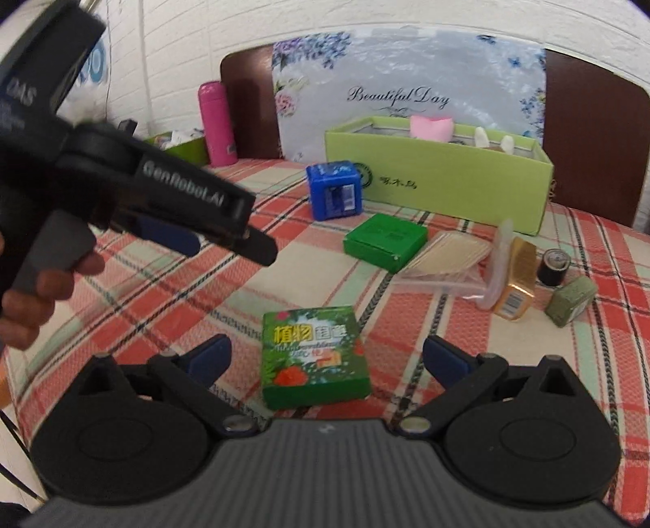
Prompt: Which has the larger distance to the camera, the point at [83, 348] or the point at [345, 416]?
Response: point at [83, 348]

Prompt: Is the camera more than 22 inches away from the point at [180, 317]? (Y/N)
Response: N.

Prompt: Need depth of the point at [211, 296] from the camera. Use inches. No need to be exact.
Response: 10

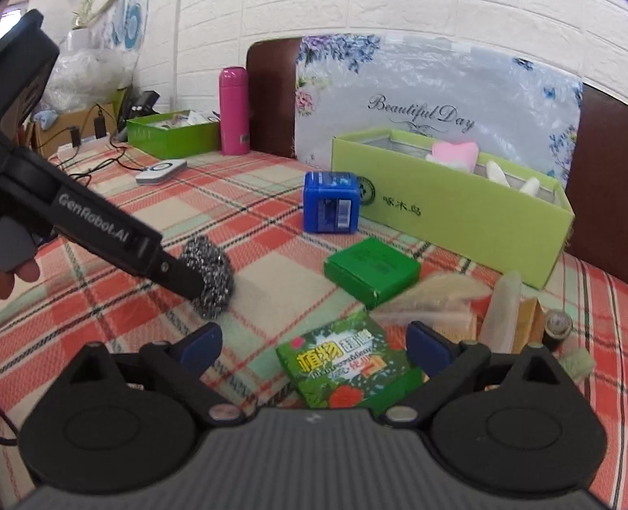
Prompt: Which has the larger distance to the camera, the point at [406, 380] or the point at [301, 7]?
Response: point at [301, 7]

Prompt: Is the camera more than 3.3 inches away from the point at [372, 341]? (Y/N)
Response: Y.

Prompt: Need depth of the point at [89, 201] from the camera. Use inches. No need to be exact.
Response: 4

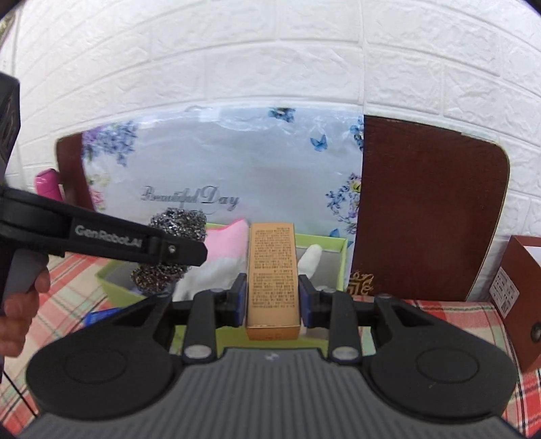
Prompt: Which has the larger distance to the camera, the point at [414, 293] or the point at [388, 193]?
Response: point at [414, 293]

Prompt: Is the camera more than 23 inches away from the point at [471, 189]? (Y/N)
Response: N.

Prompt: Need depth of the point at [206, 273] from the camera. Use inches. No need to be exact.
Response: 11

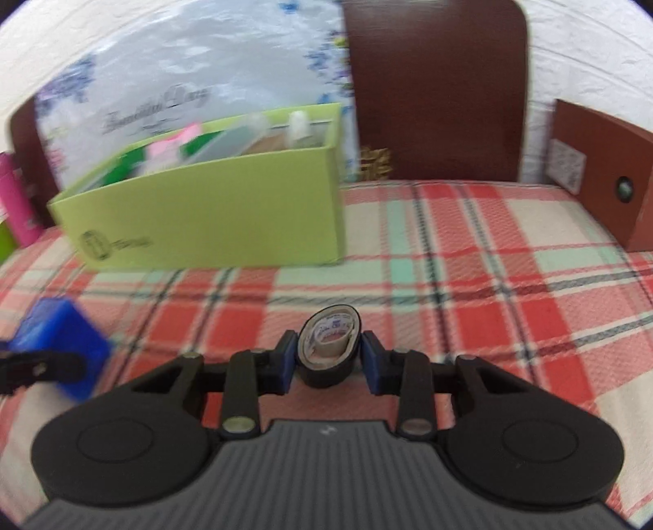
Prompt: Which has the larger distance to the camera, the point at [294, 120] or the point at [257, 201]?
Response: point at [294, 120]

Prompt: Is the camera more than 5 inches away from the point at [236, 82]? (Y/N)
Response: Y.

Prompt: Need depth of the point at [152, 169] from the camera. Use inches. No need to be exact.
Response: 8

